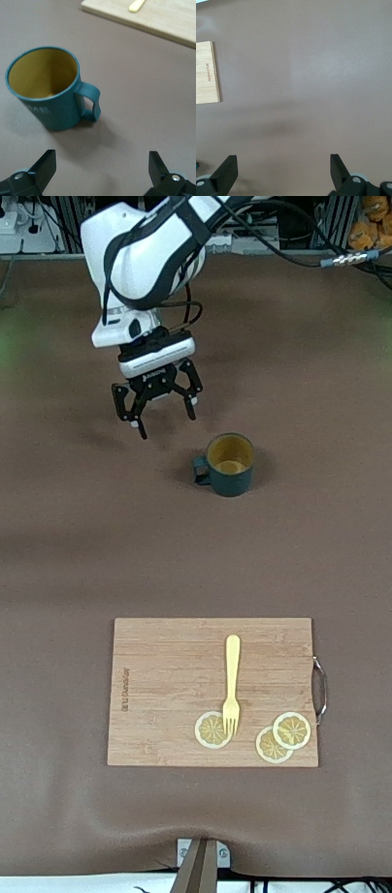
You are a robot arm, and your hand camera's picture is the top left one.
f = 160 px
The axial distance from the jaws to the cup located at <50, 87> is 108 mm.
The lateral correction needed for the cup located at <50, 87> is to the left.
